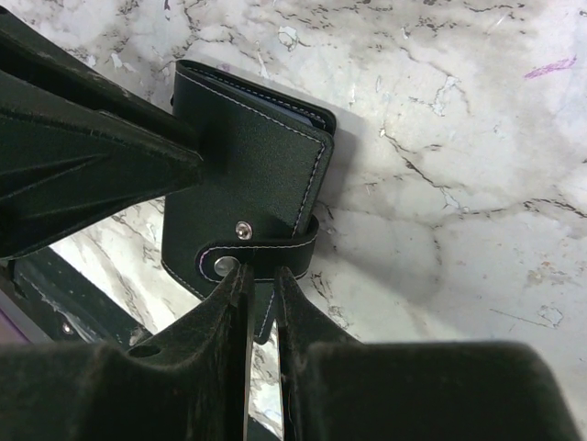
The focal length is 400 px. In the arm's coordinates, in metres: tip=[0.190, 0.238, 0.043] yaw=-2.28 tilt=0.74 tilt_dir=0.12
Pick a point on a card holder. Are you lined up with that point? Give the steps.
Card holder: at (238, 218)
Spot straight below the gripper: (306, 242)
Offset right in the image ≈ -0.025 m
Offset up in the image ≈ 0.012 m
Image right, in the arm's axes = (cos(yaw), sin(yaw)) = (cos(-2.28), sin(-2.28)) = (-0.651, -0.759)
Image up, in the arm's axes = (-sin(yaw), cos(yaw)) = (0.759, -0.651)
Move = offset right × image right + offset up × image up = -0.025 × (-0.651, -0.759) + 0.012 × (0.759, -0.651) = (0.025, 0.011) m
Goal = tip + move = (0.190, 0.238) + (0.025, 0.011) = (0.215, 0.249) m
Distance to move = √(0.025² + 0.011²) = 0.027 m
Lined up (within 0.02 m)? 0.027 ≥ 0.02, so no
